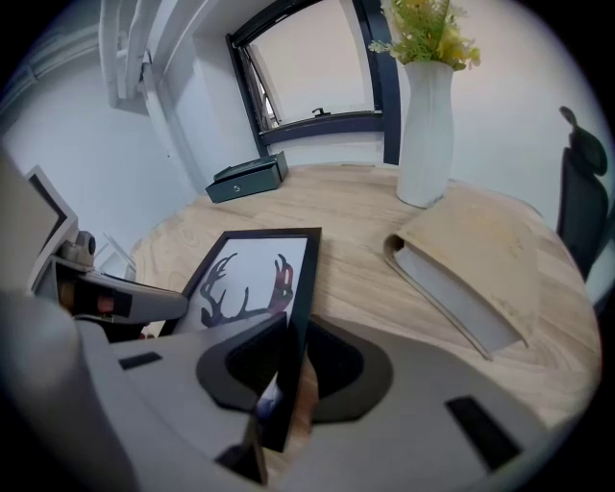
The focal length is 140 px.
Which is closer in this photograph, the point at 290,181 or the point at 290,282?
the point at 290,282

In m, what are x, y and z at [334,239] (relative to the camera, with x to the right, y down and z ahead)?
(0.046, -0.007, 0.199)

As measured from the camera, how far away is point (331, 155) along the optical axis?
821 mm

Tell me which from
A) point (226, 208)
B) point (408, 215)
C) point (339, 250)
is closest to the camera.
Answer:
point (339, 250)

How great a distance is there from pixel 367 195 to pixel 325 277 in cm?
21.1

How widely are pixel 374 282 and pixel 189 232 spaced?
1.400ft

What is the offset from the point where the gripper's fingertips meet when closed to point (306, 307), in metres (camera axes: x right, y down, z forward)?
(0.010, -0.001, 0.010)

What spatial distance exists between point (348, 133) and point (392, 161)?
0.965 feet

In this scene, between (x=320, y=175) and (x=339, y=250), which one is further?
(x=320, y=175)

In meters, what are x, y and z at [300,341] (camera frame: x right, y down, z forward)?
(-0.001, 0.077, 0.103)

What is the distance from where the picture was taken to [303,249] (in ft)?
0.49

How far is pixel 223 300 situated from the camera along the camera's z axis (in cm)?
13.1

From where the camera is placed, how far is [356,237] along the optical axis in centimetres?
19.3

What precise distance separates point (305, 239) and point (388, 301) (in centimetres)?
10.6

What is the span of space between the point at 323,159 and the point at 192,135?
1138mm

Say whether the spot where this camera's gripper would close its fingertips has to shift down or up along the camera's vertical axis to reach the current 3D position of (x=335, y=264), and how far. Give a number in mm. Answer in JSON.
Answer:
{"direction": "up", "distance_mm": 29}

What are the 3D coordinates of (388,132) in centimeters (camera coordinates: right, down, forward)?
(39.8, -51.9, 51.1)

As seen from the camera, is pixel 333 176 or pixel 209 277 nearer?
pixel 209 277

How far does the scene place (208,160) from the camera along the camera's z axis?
998mm

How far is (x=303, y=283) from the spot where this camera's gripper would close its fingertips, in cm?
2.9

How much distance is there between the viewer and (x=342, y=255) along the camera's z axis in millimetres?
176

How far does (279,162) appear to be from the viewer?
419 mm

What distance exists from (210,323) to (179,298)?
40 mm

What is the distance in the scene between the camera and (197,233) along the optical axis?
0.31m

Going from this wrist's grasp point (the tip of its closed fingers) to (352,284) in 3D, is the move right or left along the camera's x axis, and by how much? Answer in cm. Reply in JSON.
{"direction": "right", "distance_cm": 5.9}

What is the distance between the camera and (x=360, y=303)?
12.8cm

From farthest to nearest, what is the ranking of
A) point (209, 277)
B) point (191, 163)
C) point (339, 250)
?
1. point (191, 163)
2. point (339, 250)
3. point (209, 277)
